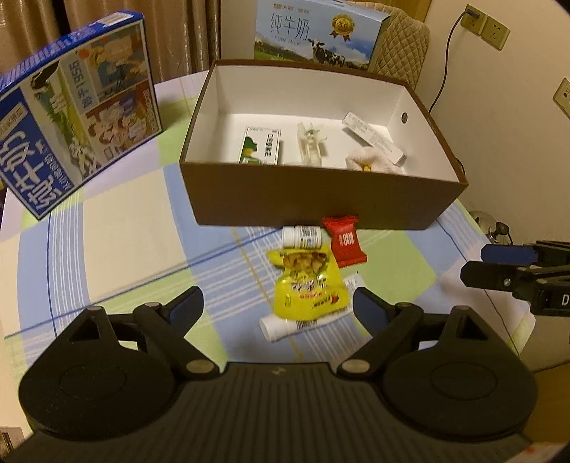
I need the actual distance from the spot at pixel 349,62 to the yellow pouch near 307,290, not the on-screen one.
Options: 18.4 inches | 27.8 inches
18.4 inches
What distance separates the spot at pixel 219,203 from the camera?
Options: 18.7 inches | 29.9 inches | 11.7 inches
11.7 inches
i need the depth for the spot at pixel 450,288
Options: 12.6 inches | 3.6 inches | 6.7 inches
12.6 inches
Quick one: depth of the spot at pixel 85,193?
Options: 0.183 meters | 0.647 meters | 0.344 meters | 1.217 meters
0.344 meters
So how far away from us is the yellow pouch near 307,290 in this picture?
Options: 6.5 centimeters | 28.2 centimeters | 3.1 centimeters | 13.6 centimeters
28.2 centimeters
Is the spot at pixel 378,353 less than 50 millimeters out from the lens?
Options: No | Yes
No
